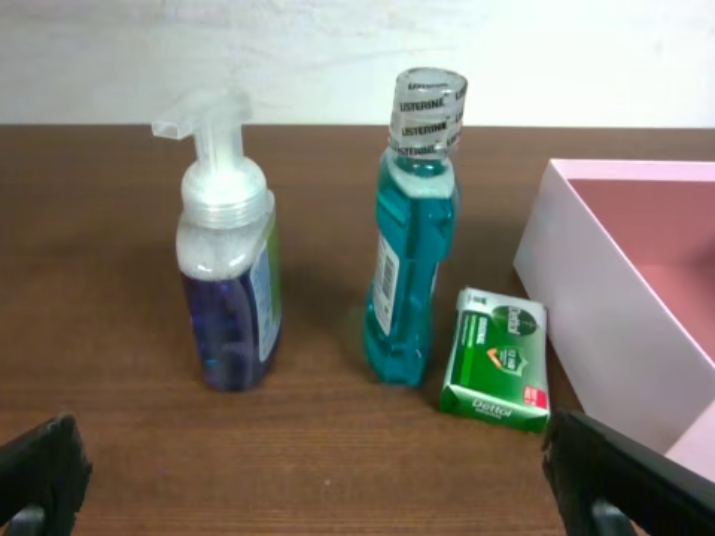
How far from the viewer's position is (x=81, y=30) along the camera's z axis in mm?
512

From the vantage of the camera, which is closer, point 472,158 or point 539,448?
point 539,448

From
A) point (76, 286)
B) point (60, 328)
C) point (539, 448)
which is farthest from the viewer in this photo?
point (76, 286)

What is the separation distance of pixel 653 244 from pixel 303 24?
1.339 ft

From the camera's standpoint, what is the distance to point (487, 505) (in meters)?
0.243

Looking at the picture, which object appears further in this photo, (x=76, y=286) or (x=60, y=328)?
(x=76, y=286)

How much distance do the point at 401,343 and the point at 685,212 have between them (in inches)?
9.80

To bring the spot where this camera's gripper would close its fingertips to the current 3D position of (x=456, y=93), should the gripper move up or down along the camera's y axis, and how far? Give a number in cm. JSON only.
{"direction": "up", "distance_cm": 10.7}

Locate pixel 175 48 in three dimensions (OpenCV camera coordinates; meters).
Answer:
(-0.207, -0.249, 0.532)

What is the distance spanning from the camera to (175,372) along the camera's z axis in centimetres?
29.0

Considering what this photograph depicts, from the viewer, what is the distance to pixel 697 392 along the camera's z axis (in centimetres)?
21.3

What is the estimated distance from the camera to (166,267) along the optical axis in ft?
1.211

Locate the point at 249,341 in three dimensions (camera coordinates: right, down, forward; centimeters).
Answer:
(-6.0, 4.0, 26.1)

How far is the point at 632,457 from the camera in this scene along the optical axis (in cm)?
7.5

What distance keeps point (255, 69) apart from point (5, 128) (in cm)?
31.4

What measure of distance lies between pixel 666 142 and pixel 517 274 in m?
0.368

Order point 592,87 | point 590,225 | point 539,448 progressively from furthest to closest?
point 592,87 > point 590,225 > point 539,448

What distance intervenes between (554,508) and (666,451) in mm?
58

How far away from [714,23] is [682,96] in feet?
0.266

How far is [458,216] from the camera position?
0.451m

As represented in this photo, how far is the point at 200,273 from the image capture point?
22.7 cm

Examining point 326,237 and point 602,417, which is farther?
point 326,237

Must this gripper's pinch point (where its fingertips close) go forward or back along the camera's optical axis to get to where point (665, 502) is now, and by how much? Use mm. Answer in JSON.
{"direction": "back", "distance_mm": 27}

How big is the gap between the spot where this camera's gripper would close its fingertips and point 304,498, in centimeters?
16.5

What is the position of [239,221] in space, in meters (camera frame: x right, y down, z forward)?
(-0.056, -0.022, 0.226)

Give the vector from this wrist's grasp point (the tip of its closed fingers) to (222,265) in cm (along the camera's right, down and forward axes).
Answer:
(-5.7, -3.5, 13.2)

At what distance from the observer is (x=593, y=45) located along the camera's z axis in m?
0.573
